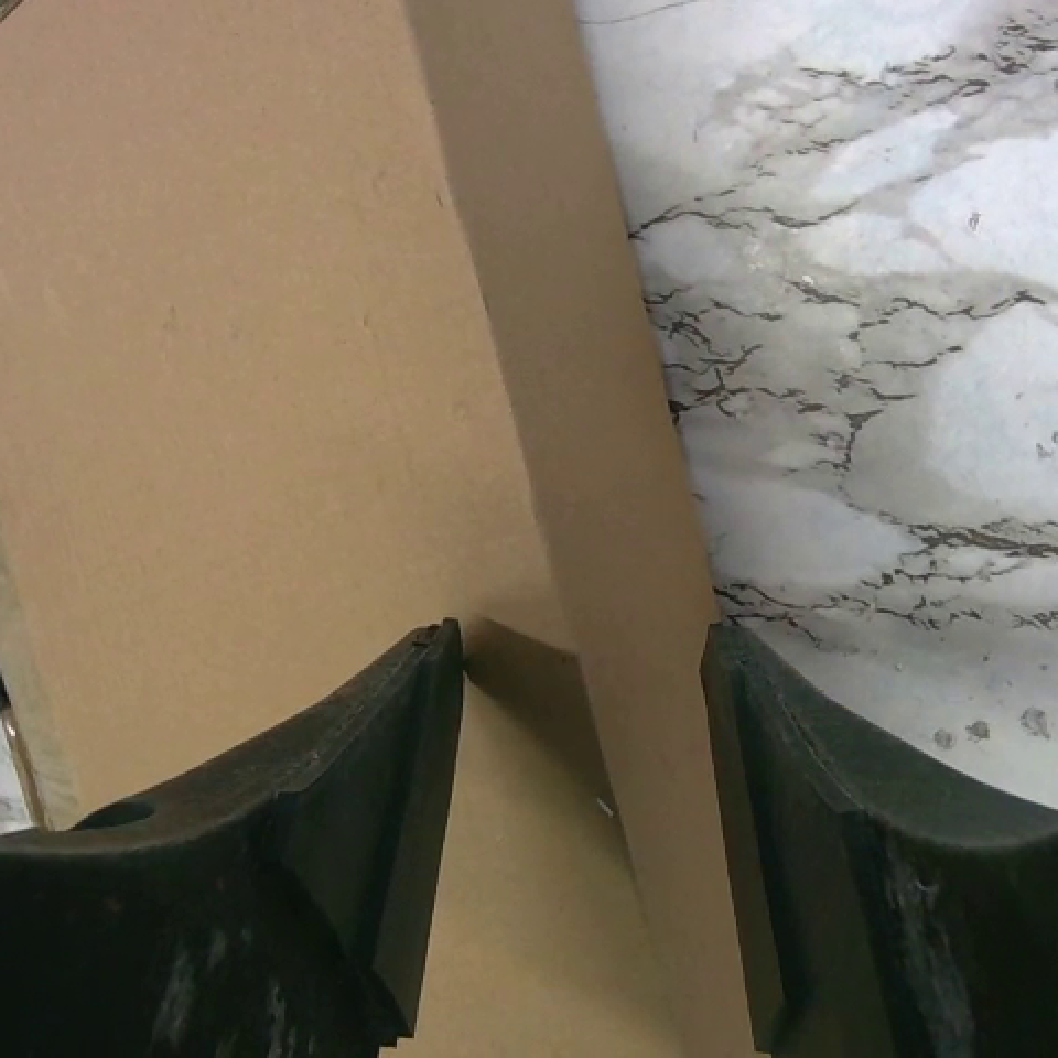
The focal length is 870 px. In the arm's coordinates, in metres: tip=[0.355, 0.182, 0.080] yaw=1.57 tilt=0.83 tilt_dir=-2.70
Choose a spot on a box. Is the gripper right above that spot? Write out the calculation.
Box: at (285, 369)
Where the gripper would land: (583, 648)
Error right in the picture ≈ -0.059 m
Error up in the picture ≈ 0.050 m
Picture right, in the arm's axes = (cos(yaw), sin(yaw)) = (cos(1.57), sin(1.57)) = (0.001, 1.000)
Picture up, in the arm's axes = (-sin(yaw), cos(yaw)) = (-1.000, 0.001)
Move = error right · picture right + error up · picture up = -0.059 · (0.001, 1.000) + 0.050 · (-1.000, 0.001) = (-0.050, -0.059) m
New position = tip + move = (0.355, 0.182) + (-0.050, -0.059) = (0.305, 0.123) m
Length of the move = √((-0.050)² + (-0.059)²) = 0.077 m
Lined up (within 0.02 m)? 0.077 ≥ 0.02, so no
